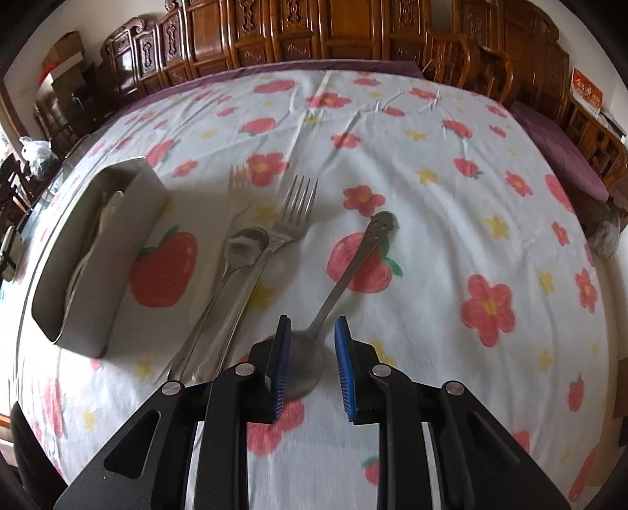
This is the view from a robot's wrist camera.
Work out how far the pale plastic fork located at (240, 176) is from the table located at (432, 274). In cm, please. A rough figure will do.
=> 20 cm.
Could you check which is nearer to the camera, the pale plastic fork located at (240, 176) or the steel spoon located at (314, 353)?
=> The steel spoon.
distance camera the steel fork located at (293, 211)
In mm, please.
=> 199 mm.
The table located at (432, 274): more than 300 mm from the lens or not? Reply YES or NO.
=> NO.
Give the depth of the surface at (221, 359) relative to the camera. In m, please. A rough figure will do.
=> 0.15 m.
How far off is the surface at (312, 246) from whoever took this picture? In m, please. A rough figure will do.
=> 0.18 m.
